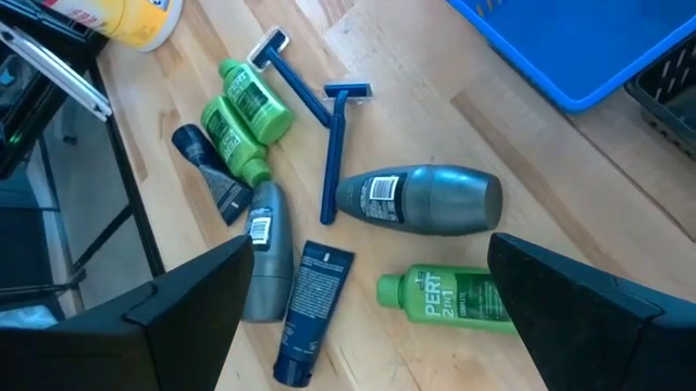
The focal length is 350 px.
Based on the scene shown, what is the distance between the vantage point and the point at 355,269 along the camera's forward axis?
0.271 metres

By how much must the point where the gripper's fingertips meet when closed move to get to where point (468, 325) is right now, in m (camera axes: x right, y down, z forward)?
(0.060, 0.057, 0.096)

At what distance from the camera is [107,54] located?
494 millimetres

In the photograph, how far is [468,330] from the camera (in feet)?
0.747

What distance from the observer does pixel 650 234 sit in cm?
19.1

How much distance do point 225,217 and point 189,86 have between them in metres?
0.169

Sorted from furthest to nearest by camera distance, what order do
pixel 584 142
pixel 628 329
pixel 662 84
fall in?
1. pixel 584 142
2. pixel 662 84
3. pixel 628 329

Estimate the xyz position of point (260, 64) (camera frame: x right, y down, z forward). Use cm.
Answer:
(-8.3, -12.5, 34.1)

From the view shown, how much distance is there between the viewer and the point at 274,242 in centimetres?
27.2

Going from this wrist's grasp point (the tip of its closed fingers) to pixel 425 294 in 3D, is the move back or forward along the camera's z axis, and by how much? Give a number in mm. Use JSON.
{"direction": "forward", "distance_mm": 107}

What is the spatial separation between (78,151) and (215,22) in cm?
235.0

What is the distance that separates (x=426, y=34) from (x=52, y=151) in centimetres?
291.6

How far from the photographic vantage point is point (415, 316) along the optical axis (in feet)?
0.717

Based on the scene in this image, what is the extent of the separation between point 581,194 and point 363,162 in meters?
0.147

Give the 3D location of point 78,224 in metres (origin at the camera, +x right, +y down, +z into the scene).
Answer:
(-1.567, 0.175, 2.056)

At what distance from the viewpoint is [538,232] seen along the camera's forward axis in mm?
216

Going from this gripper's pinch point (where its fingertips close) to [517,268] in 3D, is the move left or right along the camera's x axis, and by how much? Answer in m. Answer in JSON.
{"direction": "right", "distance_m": 0.034}

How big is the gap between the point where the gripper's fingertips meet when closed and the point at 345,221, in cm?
17.1

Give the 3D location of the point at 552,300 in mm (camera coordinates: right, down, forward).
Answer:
(47, 24, 80)

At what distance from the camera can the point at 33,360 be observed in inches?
1.53

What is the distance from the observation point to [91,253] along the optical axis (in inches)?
76.10

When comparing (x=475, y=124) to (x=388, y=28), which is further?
(x=388, y=28)

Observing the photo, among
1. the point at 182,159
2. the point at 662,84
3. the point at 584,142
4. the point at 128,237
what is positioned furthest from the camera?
the point at 128,237

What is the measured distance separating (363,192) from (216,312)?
17.3 cm

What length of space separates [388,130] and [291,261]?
0.413 ft

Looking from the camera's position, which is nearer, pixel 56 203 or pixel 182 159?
pixel 182 159

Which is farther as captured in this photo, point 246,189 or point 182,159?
point 182,159
